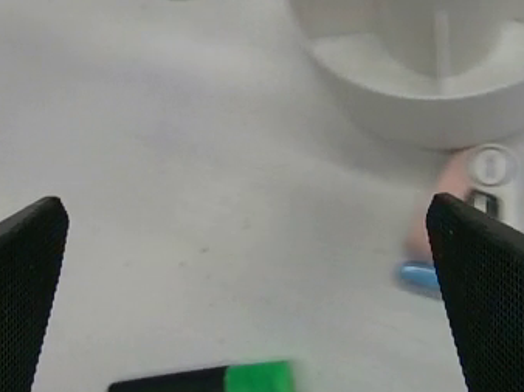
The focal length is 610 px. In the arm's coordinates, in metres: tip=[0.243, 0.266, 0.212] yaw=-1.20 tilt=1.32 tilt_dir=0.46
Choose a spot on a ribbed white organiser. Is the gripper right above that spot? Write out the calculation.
Ribbed white organiser: at (490, 33)
Spot straight below the gripper: (370, 308)
Offset right in the image: about 0.075 m
Offset up in the image: about 0.113 m
Image right, in the arm's axes = (cos(yaw), sin(yaw)) = (cos(-1.20), sin(-1.20)) = (0.362, -0.932)
Image up, in the arm's axes = (-sin(yaw), cos(yaw)) = (0.932, 0.362)
Move = offset right * image right + offset up * image up = 0.075 * (0.362, -0.932) + 0.113 * (0.932, 0.362) = (0.132, -0.029) m
New position = tip + move = (0.243, 0.266) + (0.132, -0.029) = (0.375, 0.237) m
Distance to move = sqrt(0.132^2 + (-0.029)^2) = 0.135 m
Lined up (within 0.02 m)? 0.135 >= 0.02, so no
